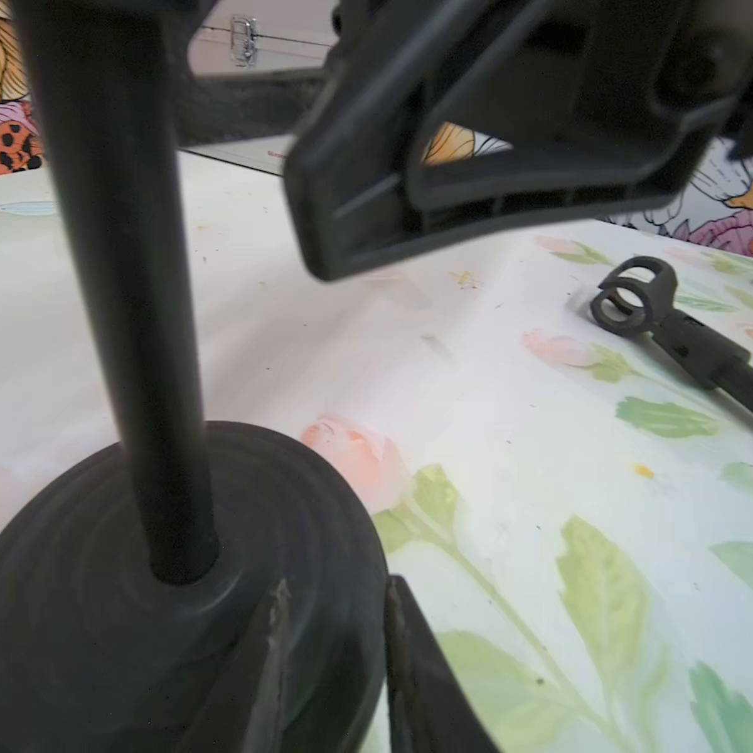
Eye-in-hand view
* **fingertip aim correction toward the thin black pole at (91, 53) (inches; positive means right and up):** [-1.0, 3.8]
